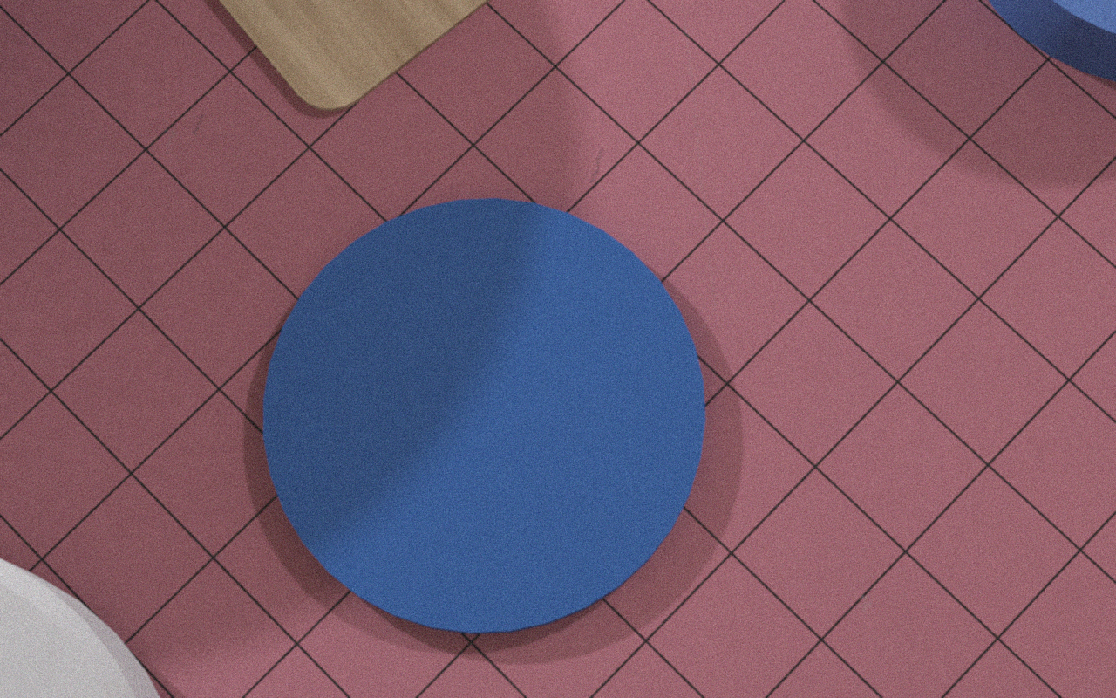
[request] Camera-to-coaster near column 484, row 415 range, in centimetres?
[reply] 44.3 centimeters.
[request] Tell me the width of the coaster near column 484, row 415 in the real world. Give it in centimetres.
[reply] 9.6 centimeters.
